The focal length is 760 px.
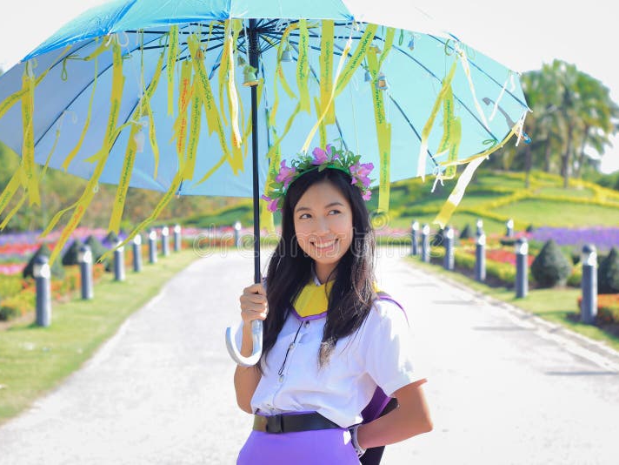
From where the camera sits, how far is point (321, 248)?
2.47m

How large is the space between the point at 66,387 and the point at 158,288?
8.14 m

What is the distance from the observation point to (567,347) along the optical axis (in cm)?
834

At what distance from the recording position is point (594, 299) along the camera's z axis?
9.72 meters

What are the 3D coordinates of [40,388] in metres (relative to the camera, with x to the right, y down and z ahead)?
(-2.33, 1.35, 6.66)

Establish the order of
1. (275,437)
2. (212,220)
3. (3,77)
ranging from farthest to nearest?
1. (212,220)
2. (3,77)
3. (275,437)

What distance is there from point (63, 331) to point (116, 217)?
752 cm

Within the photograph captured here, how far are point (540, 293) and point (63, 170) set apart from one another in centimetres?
1125

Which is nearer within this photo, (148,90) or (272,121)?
(148,90)

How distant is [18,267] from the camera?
17.5 meters

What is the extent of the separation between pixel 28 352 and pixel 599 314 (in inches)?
271

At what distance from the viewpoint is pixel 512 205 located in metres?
45.9

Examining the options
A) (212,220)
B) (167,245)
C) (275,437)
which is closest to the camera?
(275,437)

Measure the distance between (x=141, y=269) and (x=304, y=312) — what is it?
16029 millimetres

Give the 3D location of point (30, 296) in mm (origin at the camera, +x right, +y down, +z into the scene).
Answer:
(-4106, 942, 11308)

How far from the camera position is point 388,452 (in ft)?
16.4

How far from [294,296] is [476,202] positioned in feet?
153

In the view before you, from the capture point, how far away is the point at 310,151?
331 cm

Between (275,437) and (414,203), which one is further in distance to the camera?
(414,203)

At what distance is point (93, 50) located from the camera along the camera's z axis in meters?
2.92

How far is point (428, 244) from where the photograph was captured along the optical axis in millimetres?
21829

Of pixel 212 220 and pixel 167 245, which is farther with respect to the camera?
pixel 212 220

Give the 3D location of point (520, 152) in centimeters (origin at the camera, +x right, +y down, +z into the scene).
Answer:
(1816, -685, 6528)
